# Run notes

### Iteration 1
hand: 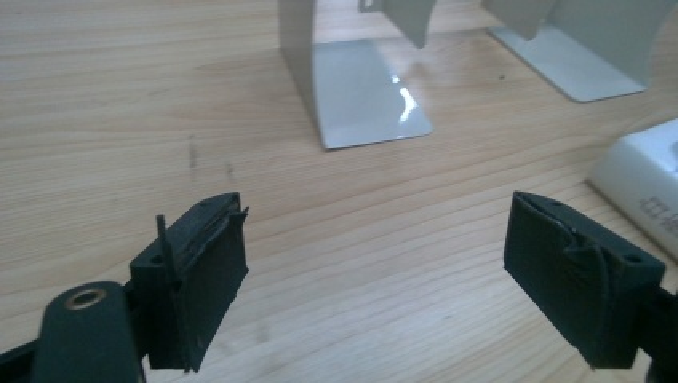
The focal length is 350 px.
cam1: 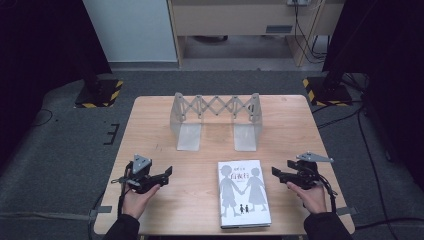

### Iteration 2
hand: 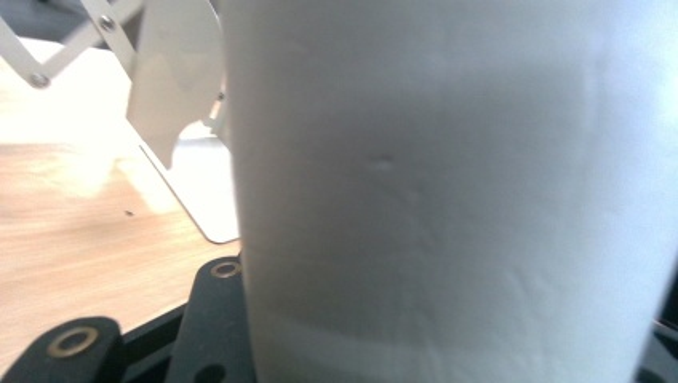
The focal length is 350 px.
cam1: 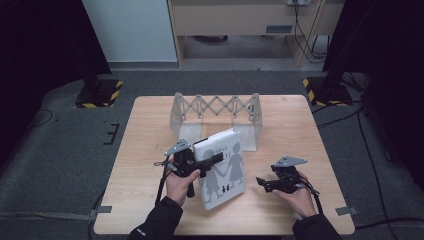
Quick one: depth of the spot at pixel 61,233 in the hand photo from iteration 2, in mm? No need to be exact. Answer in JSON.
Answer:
{"estimate_mm": 220}
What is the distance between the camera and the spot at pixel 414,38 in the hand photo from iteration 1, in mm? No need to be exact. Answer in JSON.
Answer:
{"estimate_mm": 285}
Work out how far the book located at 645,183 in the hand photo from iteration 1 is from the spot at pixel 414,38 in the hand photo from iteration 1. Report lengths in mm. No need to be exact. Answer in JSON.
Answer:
{"estimate_mm": 187}
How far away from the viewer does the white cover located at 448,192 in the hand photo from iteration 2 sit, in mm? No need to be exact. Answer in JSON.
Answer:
{"estimate_mm": 43}
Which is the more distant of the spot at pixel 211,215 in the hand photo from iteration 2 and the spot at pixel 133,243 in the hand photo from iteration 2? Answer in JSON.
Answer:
{"estimate": "spot at pixel 211,215 in the hand photo from iteration 2"}
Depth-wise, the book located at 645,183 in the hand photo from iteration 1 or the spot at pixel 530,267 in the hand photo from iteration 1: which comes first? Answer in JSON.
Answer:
{"estimate": "spot at pixel 530,267 in the hand photo from iteration 1"}
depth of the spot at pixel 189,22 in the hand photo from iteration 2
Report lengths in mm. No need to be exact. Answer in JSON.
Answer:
{"estimate_mm": 218}
